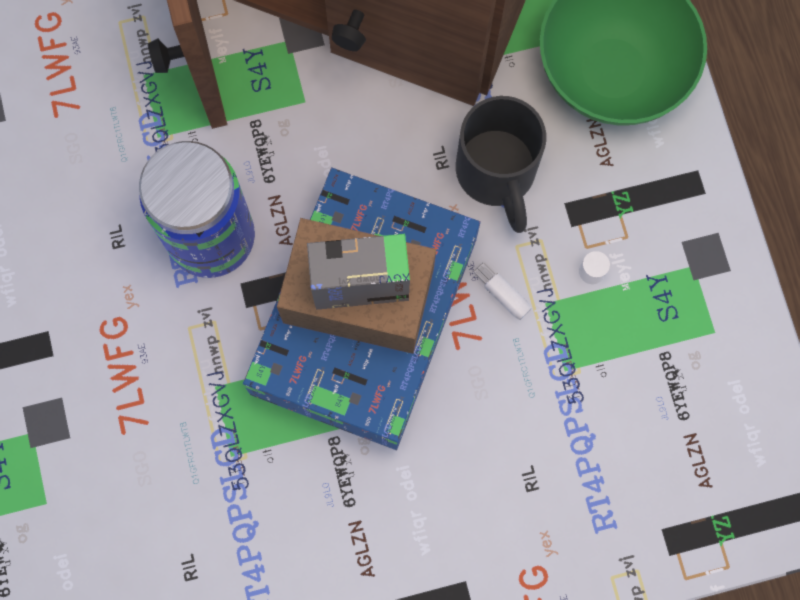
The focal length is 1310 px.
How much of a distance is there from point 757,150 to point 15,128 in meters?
1.32

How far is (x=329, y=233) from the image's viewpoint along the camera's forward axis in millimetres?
986

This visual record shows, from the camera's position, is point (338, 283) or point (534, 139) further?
point (534, 139)

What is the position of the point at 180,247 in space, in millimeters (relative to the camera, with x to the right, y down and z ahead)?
(-168, -40, 1006)

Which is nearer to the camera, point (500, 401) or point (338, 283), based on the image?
point (338, 283)

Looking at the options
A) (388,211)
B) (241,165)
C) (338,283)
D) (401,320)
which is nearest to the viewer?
(338,283)

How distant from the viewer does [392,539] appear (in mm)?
1056

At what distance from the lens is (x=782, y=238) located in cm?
206.2

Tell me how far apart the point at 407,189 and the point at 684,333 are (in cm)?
26.3

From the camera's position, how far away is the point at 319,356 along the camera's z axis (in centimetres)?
102.7

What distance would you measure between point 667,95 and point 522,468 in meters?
0.34

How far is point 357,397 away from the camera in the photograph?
40.17 inches

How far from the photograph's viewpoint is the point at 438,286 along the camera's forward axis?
40.97 inches

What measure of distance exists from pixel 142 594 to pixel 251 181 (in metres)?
0.35

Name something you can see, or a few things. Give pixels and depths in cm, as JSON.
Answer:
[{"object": "box", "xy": [359, 271], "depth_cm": 91.2}, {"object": "jar", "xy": [197, 208], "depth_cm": 96.8}]

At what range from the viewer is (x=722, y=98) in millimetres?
2113

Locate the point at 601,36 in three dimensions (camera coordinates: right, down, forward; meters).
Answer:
(0.176, -0.231, 1.149)

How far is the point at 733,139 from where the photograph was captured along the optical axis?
82.58 inches
